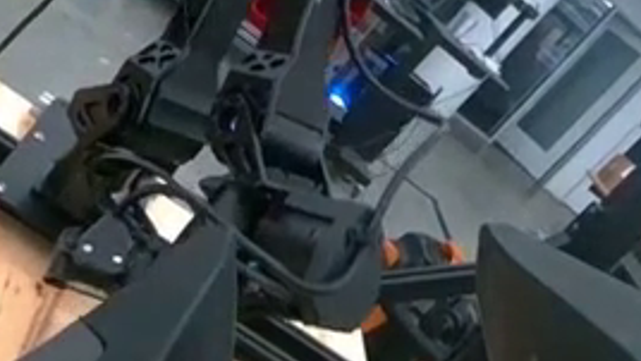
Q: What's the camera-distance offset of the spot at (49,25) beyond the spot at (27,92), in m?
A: 0.52 metres.
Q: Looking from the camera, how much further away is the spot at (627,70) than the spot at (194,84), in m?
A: 4.20 metres.
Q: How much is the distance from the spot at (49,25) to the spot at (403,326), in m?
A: 2.10 metres.
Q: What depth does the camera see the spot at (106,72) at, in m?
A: 3.24 metres.
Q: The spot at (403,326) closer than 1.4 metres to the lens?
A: No.
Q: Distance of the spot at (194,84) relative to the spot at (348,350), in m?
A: 0.37 metres.
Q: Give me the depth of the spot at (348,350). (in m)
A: 0.82 metres.
